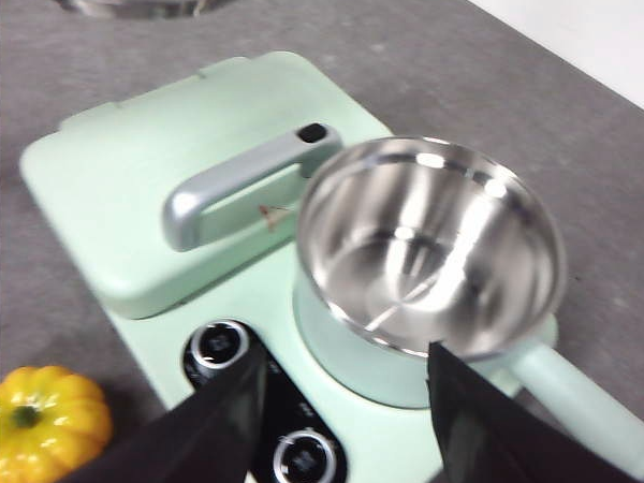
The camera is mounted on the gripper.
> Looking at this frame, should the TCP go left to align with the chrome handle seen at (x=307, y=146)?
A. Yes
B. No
A
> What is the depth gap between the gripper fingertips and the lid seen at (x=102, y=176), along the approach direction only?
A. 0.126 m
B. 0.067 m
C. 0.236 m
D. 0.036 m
C
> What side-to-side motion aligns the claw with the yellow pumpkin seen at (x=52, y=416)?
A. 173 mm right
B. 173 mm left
B
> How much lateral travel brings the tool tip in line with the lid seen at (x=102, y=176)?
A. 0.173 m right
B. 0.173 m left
B
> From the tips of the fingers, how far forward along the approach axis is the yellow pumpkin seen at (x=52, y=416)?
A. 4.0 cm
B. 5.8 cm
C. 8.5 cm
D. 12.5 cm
D
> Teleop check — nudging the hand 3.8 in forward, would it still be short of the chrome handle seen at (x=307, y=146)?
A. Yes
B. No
A
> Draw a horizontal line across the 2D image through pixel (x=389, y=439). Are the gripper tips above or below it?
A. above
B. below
A
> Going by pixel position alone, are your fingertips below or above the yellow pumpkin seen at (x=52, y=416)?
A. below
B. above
B
